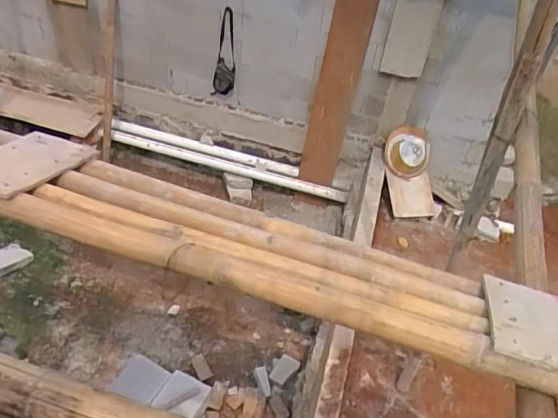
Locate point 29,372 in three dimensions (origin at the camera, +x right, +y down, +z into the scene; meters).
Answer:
(-0.315, 0.207, 0.659)

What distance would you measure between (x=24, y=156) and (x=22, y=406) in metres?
0.684

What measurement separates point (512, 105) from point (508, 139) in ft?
0.431

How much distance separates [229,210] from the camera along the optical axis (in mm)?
1090

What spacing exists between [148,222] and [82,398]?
1.435ft

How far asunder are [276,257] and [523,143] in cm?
108.3

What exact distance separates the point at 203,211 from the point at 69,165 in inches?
13.55

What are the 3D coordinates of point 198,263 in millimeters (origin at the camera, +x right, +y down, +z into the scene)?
(-141, 97, 917)

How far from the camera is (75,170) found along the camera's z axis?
1.174 meters

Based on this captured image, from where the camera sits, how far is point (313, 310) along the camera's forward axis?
0.878 m

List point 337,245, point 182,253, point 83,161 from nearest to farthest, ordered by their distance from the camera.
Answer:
point 182,253 → point 337,245 → point 83,161

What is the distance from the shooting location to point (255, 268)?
2.944ft

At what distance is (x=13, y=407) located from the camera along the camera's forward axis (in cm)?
64.7

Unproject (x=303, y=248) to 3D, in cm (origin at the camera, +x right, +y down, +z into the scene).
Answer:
(4.7, 7.7, 99.4)

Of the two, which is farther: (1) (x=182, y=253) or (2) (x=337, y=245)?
(2) (x=337, y=245)

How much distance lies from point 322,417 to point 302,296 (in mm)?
2001

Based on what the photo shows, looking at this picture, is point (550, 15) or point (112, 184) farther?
point (550, 15)

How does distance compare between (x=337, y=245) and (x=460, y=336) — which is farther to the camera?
(x=337, y=245)

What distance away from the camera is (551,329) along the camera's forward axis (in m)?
0.889

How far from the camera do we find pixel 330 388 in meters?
2.807

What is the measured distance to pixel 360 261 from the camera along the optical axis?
985 mm

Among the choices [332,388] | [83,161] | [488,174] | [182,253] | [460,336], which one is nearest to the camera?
[460,336]

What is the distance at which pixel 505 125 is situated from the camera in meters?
1.677
